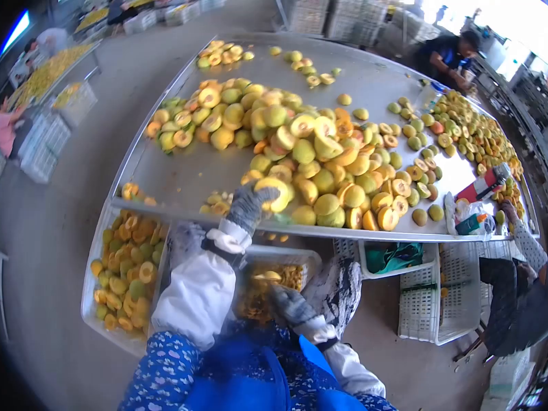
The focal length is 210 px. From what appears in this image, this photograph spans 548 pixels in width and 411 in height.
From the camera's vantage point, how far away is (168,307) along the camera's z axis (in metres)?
0.264

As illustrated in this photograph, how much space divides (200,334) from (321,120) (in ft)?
1.753

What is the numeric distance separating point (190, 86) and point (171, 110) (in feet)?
0.906

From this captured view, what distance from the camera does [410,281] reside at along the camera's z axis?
774mm

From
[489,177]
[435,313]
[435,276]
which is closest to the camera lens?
[489,177]

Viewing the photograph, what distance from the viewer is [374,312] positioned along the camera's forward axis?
2.609 feet

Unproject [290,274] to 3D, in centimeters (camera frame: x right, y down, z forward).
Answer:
(6.1, 26.6, 78.2)

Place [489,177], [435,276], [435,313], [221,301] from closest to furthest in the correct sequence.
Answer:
[221,301] → [489,177] → [435,313] → [435,276]

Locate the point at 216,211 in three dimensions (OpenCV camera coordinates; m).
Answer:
(-0.143, 0.016, 0.516)

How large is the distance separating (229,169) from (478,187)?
0.872 metres

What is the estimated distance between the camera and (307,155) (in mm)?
503

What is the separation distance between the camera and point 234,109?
56.5 cm

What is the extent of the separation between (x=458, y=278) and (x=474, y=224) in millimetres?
469

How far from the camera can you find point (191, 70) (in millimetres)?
782

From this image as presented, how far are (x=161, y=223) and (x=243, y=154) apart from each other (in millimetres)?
413

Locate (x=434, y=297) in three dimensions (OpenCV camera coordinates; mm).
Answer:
(611, 370, 586)

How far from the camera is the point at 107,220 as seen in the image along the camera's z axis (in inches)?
27.50

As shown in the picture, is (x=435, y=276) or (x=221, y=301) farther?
(x=435, y=276)

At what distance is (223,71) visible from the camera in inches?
32.52

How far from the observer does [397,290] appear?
2.727 ft

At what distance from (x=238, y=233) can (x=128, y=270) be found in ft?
1.757

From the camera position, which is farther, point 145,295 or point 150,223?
point 150,223
